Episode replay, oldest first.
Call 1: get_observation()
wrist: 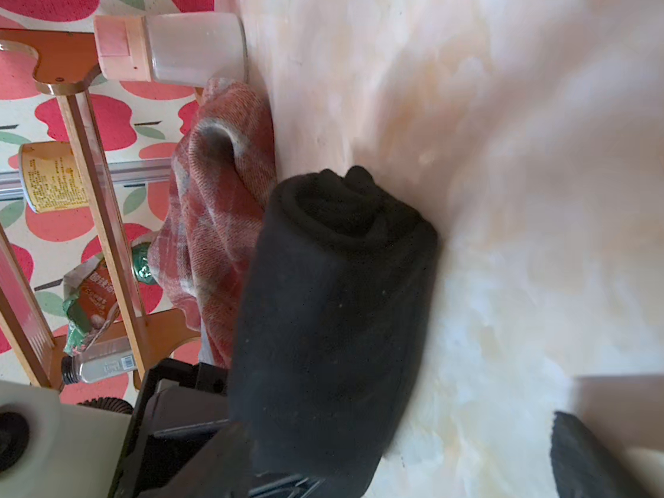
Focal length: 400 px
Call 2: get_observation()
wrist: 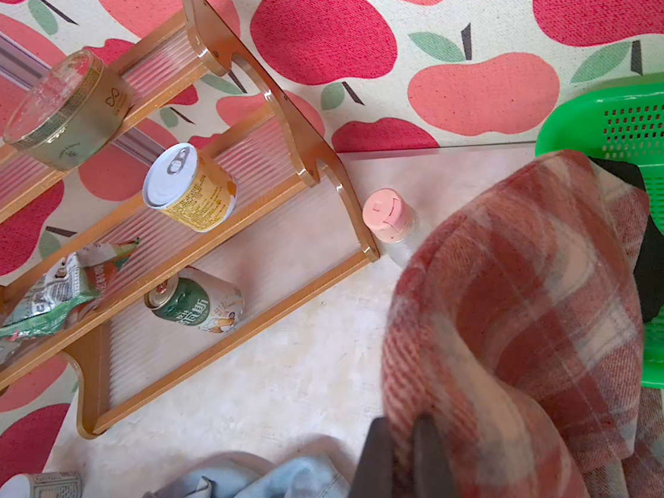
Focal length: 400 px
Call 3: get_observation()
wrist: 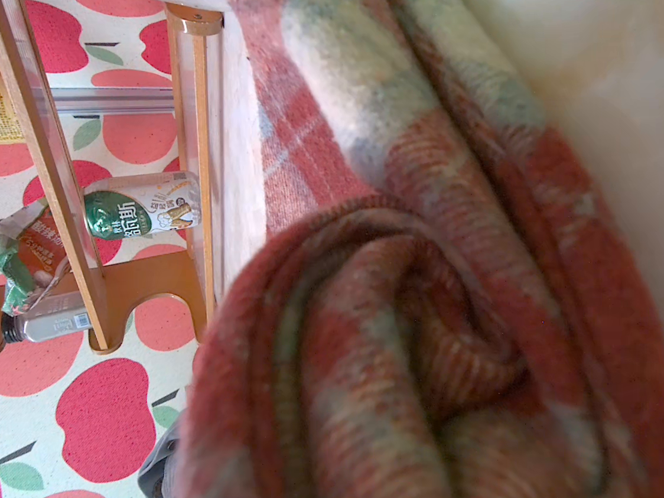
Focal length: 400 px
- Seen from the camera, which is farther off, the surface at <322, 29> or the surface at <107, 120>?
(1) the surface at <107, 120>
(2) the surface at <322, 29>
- 1
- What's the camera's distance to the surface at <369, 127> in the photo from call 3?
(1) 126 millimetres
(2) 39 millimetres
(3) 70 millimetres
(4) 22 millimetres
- 3
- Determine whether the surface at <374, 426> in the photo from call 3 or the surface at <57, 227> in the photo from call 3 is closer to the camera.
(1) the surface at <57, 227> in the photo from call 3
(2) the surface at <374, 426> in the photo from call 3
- 2
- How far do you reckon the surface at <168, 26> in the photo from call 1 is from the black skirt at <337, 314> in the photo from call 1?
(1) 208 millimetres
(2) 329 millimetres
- 2
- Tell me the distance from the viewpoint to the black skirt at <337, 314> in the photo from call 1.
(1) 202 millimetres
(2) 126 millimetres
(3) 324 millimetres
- 2
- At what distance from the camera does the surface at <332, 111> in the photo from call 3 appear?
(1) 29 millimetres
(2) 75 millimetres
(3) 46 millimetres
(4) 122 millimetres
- 2
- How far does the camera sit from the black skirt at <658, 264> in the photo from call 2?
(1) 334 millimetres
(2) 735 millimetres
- 1
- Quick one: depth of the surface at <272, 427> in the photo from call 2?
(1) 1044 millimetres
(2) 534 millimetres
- 2
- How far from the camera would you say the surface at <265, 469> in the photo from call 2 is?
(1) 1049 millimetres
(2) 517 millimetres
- 2
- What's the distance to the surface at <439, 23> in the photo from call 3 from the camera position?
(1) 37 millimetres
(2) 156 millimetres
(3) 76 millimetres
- 3
